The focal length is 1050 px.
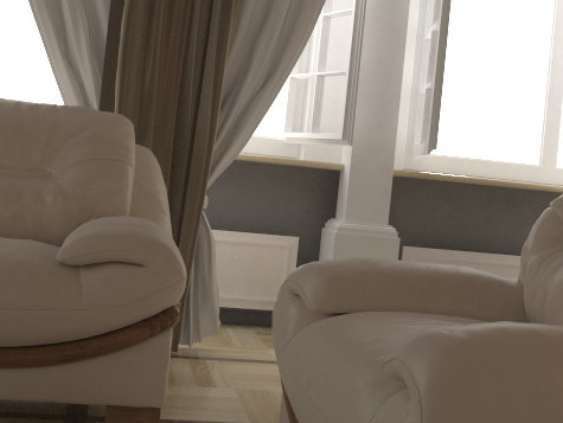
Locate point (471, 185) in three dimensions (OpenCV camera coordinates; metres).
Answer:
(0.94, -0.13, 5.16)

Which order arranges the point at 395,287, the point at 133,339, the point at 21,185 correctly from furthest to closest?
the point at 21,185, the point at 133,339, the point at 395,287

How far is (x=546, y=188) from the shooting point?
4964mm

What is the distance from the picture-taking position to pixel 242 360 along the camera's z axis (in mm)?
4122

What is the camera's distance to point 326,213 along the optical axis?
16.6 ft

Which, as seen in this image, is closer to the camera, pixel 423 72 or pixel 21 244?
pixel 21 244

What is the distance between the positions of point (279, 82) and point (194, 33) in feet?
1.31

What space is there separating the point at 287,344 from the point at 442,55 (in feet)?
8.09

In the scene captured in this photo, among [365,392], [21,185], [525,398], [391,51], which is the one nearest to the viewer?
[525,398]

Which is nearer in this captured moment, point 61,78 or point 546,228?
point 546,228

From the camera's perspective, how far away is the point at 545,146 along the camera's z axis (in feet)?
17.5

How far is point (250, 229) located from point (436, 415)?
364cm

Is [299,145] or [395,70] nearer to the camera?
[395,70]

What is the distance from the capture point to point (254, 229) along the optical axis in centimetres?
501

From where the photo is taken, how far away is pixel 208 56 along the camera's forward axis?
4.15 meters

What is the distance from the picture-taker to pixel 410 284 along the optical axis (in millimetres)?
2382

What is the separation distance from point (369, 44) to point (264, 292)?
1.24 metres

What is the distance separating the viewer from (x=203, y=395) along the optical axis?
137 inches

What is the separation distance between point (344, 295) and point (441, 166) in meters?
3.01

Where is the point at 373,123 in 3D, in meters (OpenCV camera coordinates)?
(0.42, -0.39, 4.70)

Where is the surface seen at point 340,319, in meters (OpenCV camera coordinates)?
(0.12, 0.22, 2.22)

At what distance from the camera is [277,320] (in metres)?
2.50

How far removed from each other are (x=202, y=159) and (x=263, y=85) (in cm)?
43
